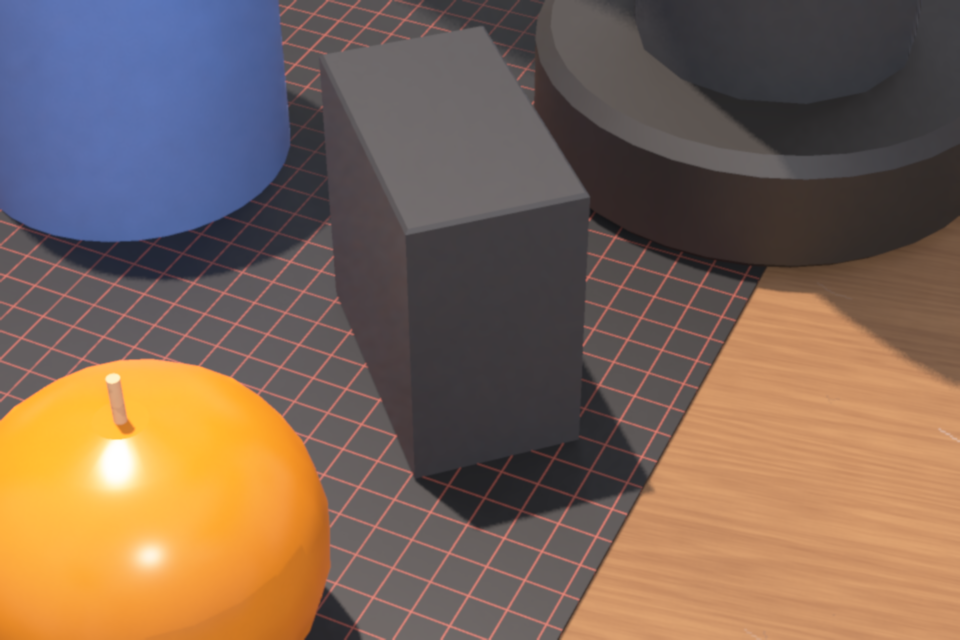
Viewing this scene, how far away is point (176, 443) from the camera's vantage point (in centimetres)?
32.2

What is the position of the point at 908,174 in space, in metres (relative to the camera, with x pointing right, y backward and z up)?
(0.105, -0.444, 0.036)

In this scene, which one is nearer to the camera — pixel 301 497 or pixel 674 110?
pixel 301 497

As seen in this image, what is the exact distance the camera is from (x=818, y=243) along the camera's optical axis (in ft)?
1.481

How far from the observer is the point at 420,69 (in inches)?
15.83

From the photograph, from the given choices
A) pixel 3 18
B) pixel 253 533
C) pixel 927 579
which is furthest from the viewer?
pixel 3 18

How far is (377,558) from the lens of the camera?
0.388 metres

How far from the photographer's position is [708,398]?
42.7 centimetres

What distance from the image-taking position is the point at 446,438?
39.9 cm

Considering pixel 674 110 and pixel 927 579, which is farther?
pixel 674 110

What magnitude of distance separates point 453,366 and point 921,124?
0.470 ft

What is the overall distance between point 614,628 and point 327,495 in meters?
0.072

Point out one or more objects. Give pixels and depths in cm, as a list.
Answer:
- box (456, 247): 36.5 cm

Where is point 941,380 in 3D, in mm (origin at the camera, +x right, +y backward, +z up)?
(110, -431, -14)

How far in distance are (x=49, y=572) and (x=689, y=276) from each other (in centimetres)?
20.1

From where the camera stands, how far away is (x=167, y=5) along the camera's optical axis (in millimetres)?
430

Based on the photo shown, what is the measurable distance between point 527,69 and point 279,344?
0.446ft

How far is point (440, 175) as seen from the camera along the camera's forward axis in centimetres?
37.2
